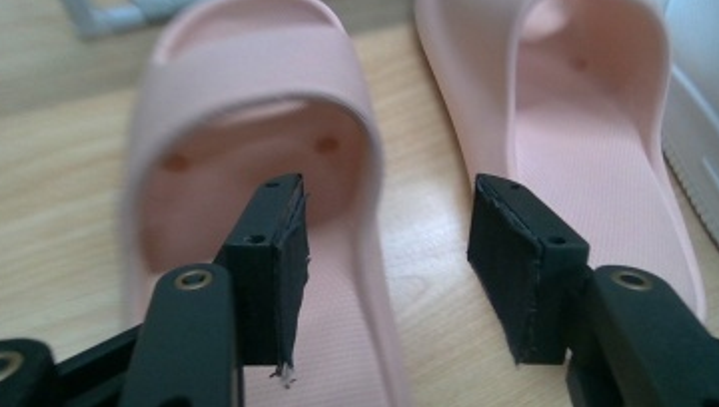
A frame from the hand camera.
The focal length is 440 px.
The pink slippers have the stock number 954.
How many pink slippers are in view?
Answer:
There are two pink slippers.
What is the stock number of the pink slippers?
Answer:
The stock number of the pink slippers is 954.
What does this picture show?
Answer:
A black two-fingered gripper is held open above a pair of pink slip-on slippers on a light wooden surface.
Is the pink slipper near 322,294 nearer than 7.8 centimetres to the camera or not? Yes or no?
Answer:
no
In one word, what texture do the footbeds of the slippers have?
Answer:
Ridged
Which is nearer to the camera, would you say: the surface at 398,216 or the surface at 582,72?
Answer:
Going with the surface at 398,216.
